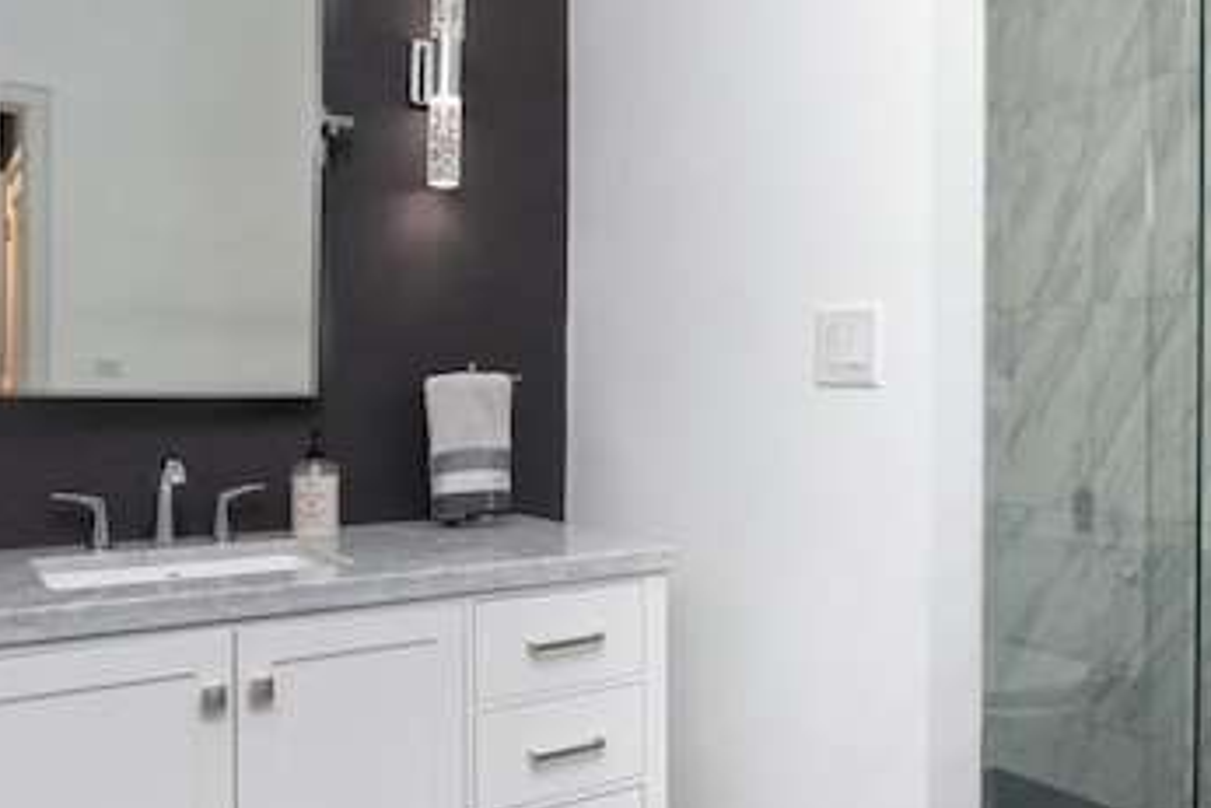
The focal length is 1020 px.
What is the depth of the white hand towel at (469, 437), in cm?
207.4
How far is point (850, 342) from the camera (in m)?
1.670
